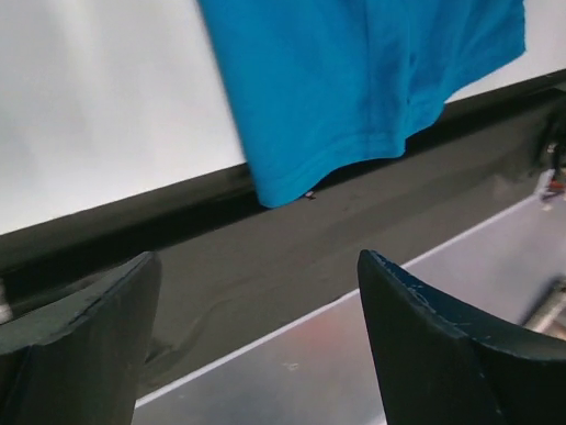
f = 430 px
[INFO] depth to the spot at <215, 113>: 0.204 metres
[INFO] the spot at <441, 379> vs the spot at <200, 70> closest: The spot at <441, 379>
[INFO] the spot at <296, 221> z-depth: 0.279 metres
